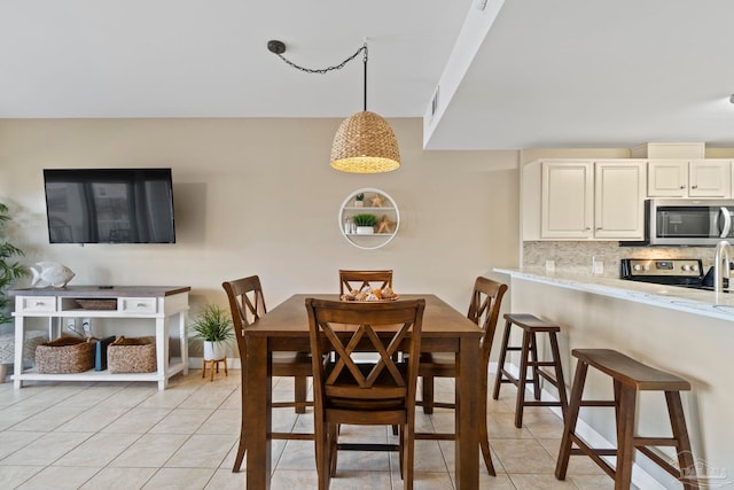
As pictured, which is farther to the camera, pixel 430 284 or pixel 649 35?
pixel 430 284

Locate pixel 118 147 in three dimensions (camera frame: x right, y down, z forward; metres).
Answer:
(-2.56, -1.00, 3.79)

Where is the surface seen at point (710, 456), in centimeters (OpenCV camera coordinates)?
(143, 88, 153)

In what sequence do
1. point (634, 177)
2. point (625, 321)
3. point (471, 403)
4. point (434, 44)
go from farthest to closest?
point (634, 177), point (434, 44), point (625, 321), point (471, 403)

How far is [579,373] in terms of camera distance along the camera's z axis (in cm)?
194

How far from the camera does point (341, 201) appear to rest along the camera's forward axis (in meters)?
3.75

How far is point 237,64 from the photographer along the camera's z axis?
2.73m

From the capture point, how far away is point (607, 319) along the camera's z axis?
2217 mm

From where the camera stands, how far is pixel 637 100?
8.28ft

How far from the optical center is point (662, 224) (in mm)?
3416

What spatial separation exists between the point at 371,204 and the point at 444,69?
1.43 meters

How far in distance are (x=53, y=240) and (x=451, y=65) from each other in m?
3.94

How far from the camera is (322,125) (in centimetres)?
375

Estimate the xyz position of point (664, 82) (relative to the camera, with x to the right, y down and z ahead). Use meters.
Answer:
(1.82, -1.00, 2.25)

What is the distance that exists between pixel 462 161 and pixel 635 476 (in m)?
2.79

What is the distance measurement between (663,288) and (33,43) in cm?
418

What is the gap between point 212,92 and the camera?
10.5ft

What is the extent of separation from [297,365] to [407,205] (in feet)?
7.10

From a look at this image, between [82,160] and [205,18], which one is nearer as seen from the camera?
[205,18]

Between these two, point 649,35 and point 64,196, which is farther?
point 64,196

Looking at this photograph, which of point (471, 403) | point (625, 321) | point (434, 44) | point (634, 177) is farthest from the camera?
point (634, 177)

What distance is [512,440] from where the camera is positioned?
242 centimetres

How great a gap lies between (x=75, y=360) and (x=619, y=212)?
5106mm
